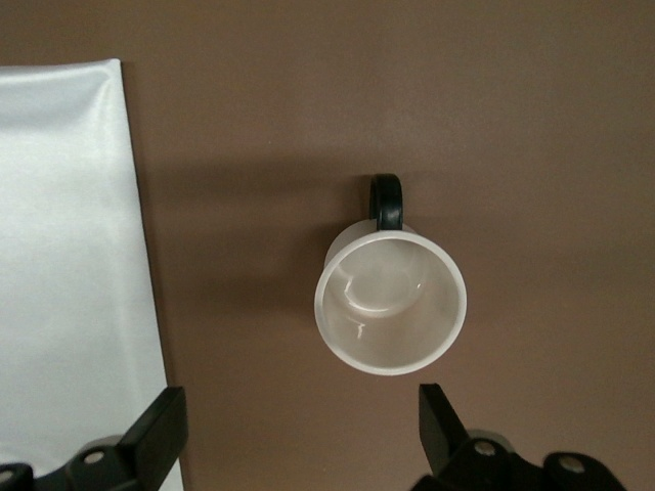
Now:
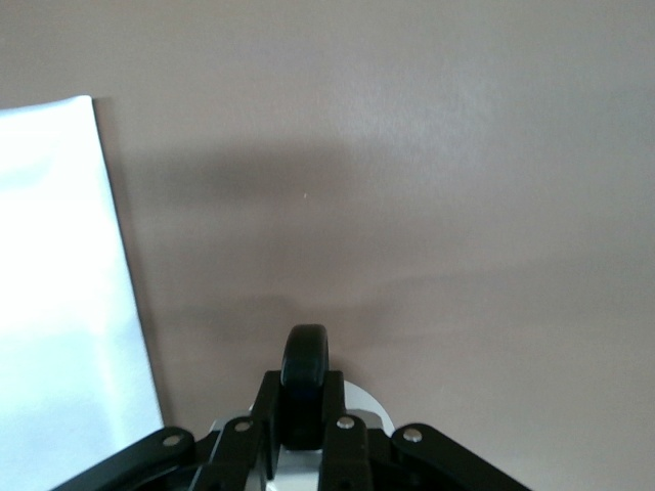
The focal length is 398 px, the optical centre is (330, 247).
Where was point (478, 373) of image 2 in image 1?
[395, 283]
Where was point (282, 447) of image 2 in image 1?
moved
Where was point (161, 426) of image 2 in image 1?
[155, 314]
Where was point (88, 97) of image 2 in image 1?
[117, 61]
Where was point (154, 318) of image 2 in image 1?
[155, 228]
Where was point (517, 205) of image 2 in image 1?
[424, 155]
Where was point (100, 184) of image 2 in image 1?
[122, 123]
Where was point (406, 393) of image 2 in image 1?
[342, 296]
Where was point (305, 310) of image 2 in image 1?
[268, 227]
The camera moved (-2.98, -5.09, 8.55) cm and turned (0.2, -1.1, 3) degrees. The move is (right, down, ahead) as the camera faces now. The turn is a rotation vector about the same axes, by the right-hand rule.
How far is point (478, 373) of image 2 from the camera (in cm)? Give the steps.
Same point in image 1: (395, 283)
Lens distortion: small
Without the rotation = (395, 283) rotated by (-0.2, 1.1, -3) degrees = (405, 281)
Shift in y = 281 - 373 = -92 px
Pixels from centre = 281 - 247 = 34 px
Depth = (focal length * move down - pixels from centre * move ahead) / shift = (398 * (-5.09) - 34 * 8.55) / (-92) = (-2025.82 - 290.7) / (-92) = -2316.52 / (-92) = 25.2 cm
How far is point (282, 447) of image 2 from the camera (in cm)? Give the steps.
Same point in image 1: it moved, so can't triangulate
Depth: about 13.5 cm
